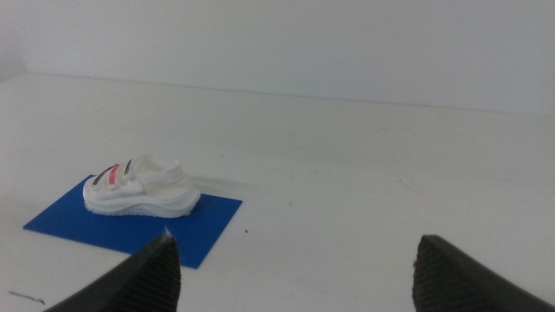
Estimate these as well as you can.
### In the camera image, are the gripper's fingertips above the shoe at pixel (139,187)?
no

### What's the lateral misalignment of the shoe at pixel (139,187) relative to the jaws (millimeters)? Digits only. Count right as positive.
-140

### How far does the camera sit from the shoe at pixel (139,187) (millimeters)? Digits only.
376

